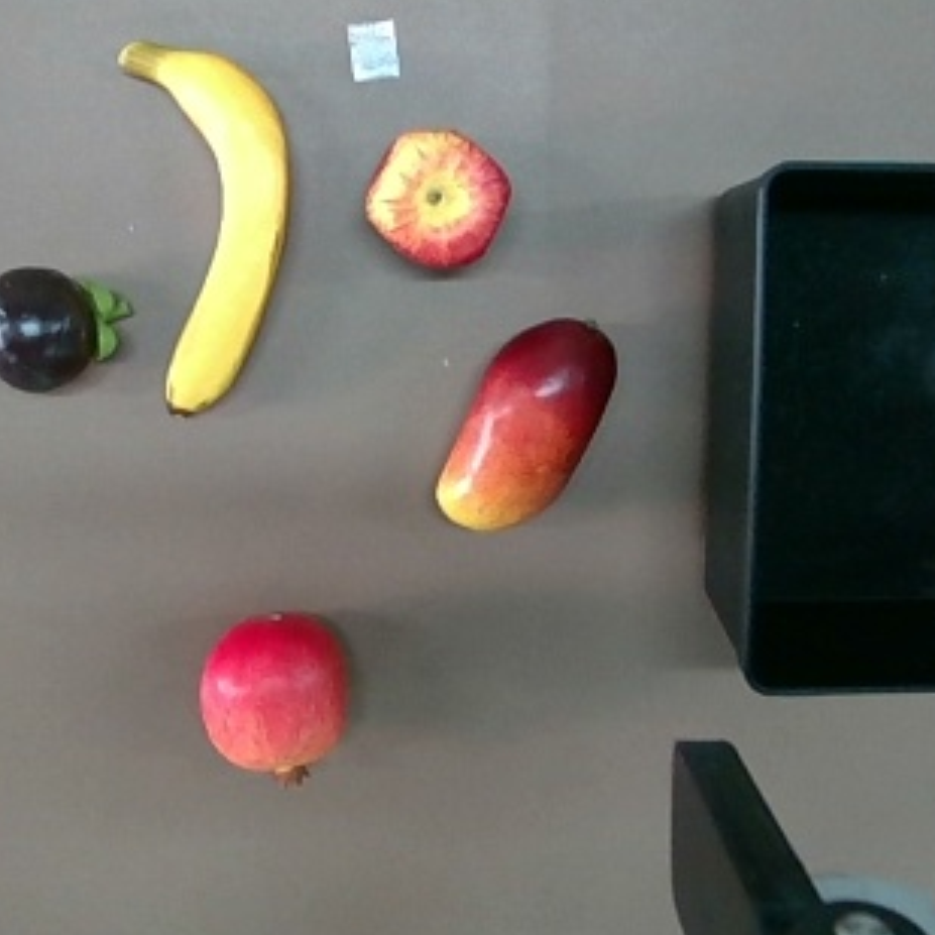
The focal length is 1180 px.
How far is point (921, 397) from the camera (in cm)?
63.8
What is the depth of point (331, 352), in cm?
62.7
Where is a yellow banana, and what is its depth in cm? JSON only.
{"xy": [213, 89], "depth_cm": 58.2}
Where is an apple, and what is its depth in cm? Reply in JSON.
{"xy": [437, 198], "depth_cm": 56.1}
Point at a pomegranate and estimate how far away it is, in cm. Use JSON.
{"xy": [273, 682], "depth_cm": 58.3}
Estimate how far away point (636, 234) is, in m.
0.62
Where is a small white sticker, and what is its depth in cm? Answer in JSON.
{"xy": [376, 43], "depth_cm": 61.0}
